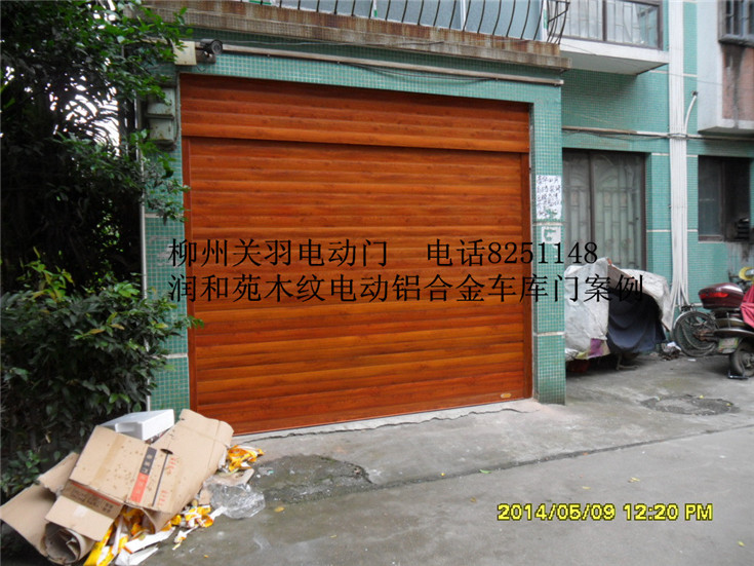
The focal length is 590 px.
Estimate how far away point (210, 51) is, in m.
3.730
